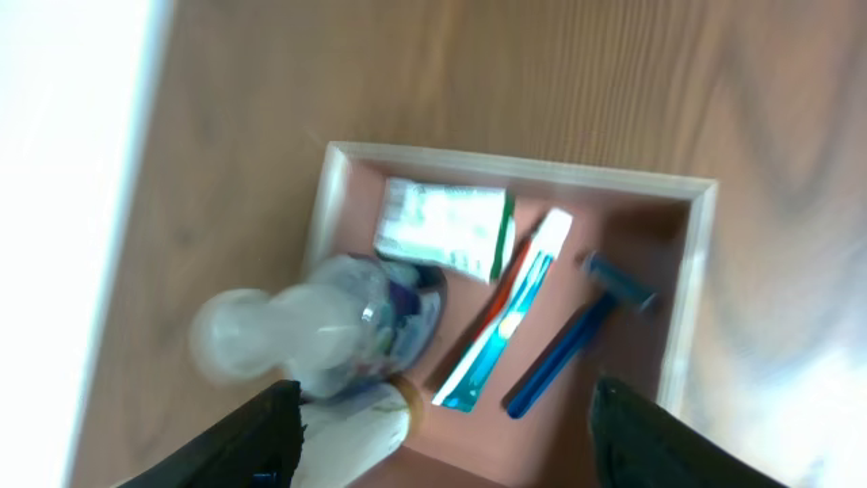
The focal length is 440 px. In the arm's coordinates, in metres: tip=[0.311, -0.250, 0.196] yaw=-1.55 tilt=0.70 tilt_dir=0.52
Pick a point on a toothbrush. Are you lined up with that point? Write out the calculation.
Toothbrush: pixel (504, 330)
Spot straight below the gripper: (552, 341)
Gap right in the image ≈ -0.029 m
Gap up in the image ≈ 0.008 m
Image right, in the arm's axes = (cos(yaw), sin(yaw)) = (cos(-1.55), sin(-1.55)) = (0.021, -1.000)
Image up, in the arm's axes = (-sin(yaw), cos(yaw)) = (1.000, 0.021)
Move = gap right × image right + gap up × image up = -0.029 × (0.021, -1.000) + 0.008 × (1.000, 0.021) = (0.007, 0.029) m
Target = tip + move = (0.311, -0.250) + (0.007, 0.029) = (0.318, -0.221) m
Length of the move = √(0.007² + 0.029²) = 0.030 m
Lined up (within 0.02 m)? 0.030 ≥ 0.02, so no
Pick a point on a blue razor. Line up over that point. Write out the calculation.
Blue razor: pixel (576, 344)
Spot straight below the gripper: (552, 341)
Gap right in the image ≈ 0.015 m
Gap up in the image ≈ -0.001 m
Image right, in the arm's axes = (cos(yaw), sin(yaw)) = (cos(-1.55), sin(-1.55)) = (0.021, -1.000)
Image up, in the arm's axes = (-sin(yaw), cos(yaw)) = (1.000, 0.021)
Move = gap right × image right + gap up × image up = 0.015 × (0.021, -1.000) + (-0.001) × (1.000, 0.021) = (-0.001, -0.015) m
Target = tip + move = (0.311, -0.250) + (-0.001, -0.015) = (0.310, -0.265) m
Length of the move = √((-0.001)² + (-0.015)²) = 0.015 m
Lined up before moving (within 0.02 m)? 0.015 < 0.02, so yes
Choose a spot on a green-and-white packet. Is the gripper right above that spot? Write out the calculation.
Green-and-white packet: pixel (445, 227)
Spot straight below the gripper: (552, 341)
Gap right in the image ≈ -0.063 m
Gap up in the image ≈ 0.074 m
Image right, in the arm's axes = (cos(yaw), sin(yaw)) = (cos(-1.55), sin(-1.55)) = (0.021, -1.000)
Image up, in the arm's axes = (-sin(yaw), cos(yaw)) = (1.000, 0.021)
Move = gap right × image right + gap up × image up = -0.063 × (0.021, -1.000) + 0.074 × (1.000, 0.021) = (0.073, 0.065) m
Target = tip + move = (0.311, -0.250) + (0.073, 0.065) = (0.384, -0.185) m
Length of the move = √(0.073² + 0.065²) = 0.098 m
Lined up (within 0.02 m)? 0.098 ≥ 0.02, so no
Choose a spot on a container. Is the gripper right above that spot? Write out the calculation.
Container: pixel (694, 293)
Spot straight below the gripper: (552, 341)
Gap right in the image ≈ 0.070 m
Gap up in the image ≈ 0.028 m
Image right, in the arm's axes = (cos(yaw), sin(yaw)) = (cos(-1.55), sin(-1.55)) = (0.021, -1.000)
Image up, in the arm's axes = (-sin(yaw), cos(yaw)) = (1.000, 0.021)
Move = gap right × image right + gap up × image up = 0.070 × (0.021, -1.000) + 0.028 × (1.000, 0.021) = (0.029, -0.069) m
Target = tip + move = (0.311, -0.250) + (0.029, -0.069) = (0.340, -0.319) m
Length of the move = √(0.029² + (-0.069)²) = 0.075 m
Lined up (within 0.02 m)? 0.075 ≥ 0.02, so no
